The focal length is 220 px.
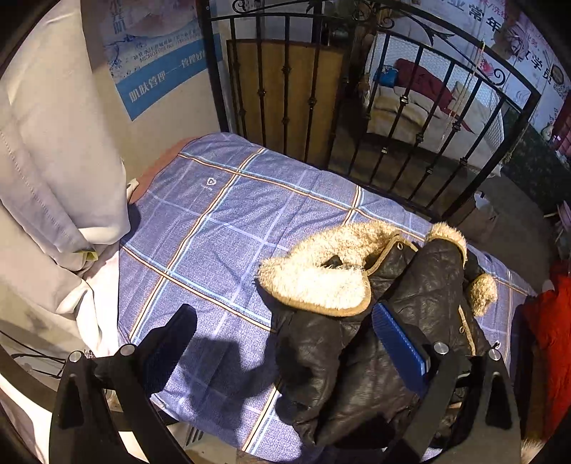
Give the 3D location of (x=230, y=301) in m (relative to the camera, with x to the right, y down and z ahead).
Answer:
(-0.105, 0.118, 0.401)

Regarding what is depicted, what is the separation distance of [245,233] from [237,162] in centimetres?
22.9

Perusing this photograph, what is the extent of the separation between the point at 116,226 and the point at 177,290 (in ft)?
0.65

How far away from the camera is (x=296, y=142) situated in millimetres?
998

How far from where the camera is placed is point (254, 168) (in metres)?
0.56

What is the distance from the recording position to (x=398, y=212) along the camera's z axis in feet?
1.65

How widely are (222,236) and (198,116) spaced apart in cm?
70.6

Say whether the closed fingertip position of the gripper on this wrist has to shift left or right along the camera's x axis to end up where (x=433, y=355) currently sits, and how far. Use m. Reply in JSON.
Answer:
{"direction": "right", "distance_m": 0.056}

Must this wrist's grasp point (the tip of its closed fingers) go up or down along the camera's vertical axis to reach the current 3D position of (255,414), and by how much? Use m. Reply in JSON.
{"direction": "down", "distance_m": 0.276}

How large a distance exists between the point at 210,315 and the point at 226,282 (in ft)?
0.24

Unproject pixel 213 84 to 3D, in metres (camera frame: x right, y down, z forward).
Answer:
(-0.326, -0.708, 0.786)

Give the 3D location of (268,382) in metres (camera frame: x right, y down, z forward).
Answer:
(-0.029, 0.253, 0.330)

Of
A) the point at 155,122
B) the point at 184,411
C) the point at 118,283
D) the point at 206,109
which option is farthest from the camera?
the point at 206,109

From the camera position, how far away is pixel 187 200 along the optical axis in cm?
51.2

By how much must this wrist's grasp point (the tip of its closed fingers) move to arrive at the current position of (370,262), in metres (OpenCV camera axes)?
(0.147, 0.004, 0.226)

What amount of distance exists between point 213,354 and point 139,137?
0.72m

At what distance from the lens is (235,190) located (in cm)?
52.5

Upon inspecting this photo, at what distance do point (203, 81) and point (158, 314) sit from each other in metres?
0.91

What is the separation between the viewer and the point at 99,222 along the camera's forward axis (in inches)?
12.81

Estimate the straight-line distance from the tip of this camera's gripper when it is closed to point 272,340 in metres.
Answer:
0.28

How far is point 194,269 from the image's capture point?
16.90 inches

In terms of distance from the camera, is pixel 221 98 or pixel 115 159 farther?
pixel 221 98

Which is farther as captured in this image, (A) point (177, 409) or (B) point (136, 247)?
(B) point (136, 247)

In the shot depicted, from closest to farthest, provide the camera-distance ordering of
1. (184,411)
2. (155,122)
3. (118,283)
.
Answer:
(184,411) → (118,283) → (155,122)

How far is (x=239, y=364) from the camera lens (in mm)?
344

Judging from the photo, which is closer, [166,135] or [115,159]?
[115,159]

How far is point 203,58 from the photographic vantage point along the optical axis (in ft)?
2.06
